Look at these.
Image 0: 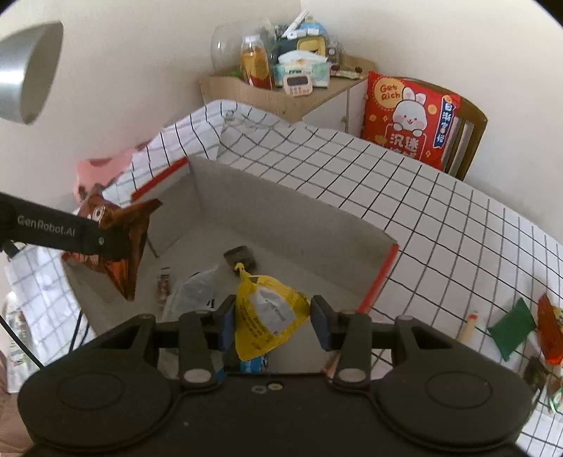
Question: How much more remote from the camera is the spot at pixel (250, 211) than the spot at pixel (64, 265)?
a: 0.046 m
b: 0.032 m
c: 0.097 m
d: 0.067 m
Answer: c

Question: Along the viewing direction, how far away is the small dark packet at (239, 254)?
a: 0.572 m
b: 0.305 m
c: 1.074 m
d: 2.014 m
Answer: b

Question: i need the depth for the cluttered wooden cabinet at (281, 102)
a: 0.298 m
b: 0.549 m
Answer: b

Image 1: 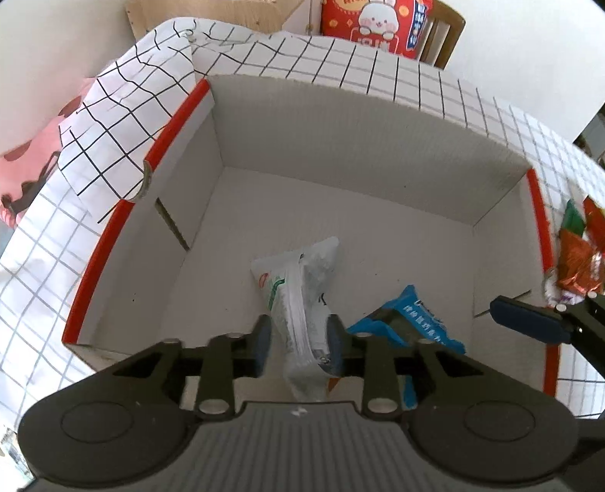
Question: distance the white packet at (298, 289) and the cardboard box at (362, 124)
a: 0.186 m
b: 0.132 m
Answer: b

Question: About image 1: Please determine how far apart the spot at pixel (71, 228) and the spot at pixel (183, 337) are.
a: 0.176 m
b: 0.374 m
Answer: a

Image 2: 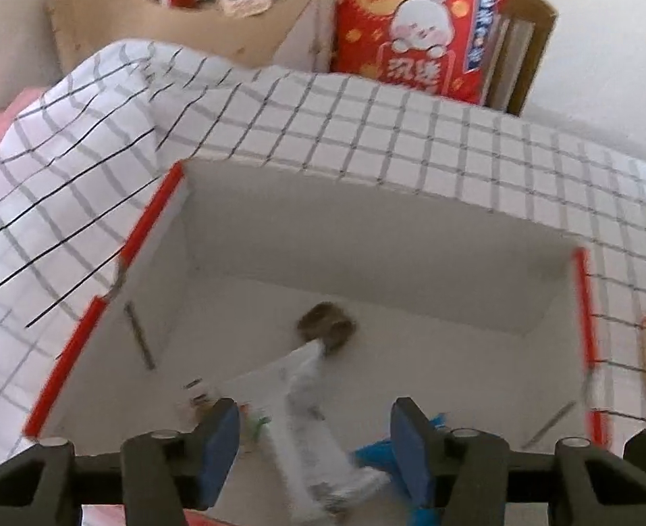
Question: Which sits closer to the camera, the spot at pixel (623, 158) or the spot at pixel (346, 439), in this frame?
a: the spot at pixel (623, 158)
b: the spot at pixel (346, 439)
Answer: b

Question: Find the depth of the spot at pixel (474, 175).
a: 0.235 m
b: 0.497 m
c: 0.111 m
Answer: b

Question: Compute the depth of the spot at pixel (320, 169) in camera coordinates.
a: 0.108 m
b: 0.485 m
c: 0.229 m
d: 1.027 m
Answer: b

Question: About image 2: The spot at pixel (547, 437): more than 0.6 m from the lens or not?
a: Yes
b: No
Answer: b

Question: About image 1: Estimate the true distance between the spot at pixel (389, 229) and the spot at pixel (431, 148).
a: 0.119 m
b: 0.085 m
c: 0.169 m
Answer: b

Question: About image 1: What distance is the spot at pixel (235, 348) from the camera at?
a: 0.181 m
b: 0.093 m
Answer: b

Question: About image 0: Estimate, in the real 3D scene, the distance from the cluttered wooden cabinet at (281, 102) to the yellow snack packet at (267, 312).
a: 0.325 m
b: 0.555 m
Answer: b

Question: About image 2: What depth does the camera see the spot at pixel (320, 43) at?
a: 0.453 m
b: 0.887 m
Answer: b

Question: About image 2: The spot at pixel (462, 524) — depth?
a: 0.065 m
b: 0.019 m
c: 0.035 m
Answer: a

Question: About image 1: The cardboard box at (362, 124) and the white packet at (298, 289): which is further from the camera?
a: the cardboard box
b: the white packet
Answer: a

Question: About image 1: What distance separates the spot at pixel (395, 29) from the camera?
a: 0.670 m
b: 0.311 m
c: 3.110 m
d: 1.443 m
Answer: a

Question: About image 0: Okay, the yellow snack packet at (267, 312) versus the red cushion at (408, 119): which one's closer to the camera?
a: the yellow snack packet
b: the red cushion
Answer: a

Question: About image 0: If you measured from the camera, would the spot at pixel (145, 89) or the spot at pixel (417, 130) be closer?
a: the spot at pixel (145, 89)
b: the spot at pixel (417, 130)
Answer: a

